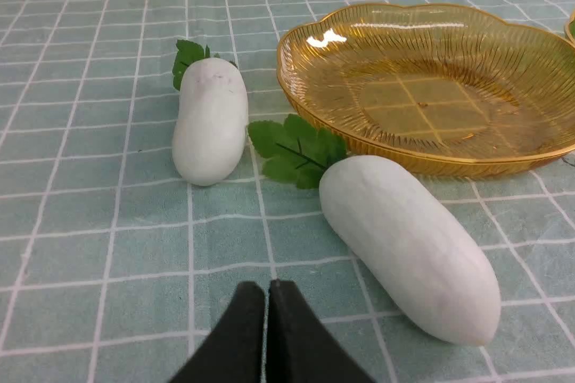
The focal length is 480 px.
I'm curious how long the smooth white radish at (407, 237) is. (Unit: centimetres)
My estimate is 11.8 cm.
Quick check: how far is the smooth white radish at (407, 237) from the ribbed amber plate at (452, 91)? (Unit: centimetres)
I'd say 23.9 cm.
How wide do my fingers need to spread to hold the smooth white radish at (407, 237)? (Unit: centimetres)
The smooth white radish at (407, 237): about 4.9 cm.
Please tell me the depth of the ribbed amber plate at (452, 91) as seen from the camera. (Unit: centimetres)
That's 41.9 cm.
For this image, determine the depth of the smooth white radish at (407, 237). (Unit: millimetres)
Roughly 231 mm.
